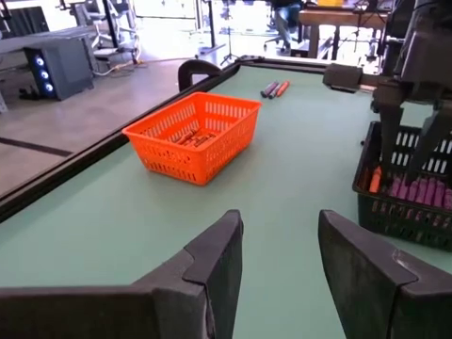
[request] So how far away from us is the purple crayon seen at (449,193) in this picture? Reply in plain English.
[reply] The depth of the purple crayon seen at (449,193) is 337 mm.
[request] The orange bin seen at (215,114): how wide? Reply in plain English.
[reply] The physical width of the orange bin seen at (215,114) comes out to 174 mm.
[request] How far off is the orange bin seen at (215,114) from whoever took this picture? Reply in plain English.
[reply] The orange bin seen at (215,114) lies at roughly 467 mm from the camera.
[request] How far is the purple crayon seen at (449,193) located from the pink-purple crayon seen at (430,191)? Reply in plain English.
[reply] The purple crayon seen at (449,193) and the pink-purple crayon seen at (430,191) sit about 19 mm from each other.
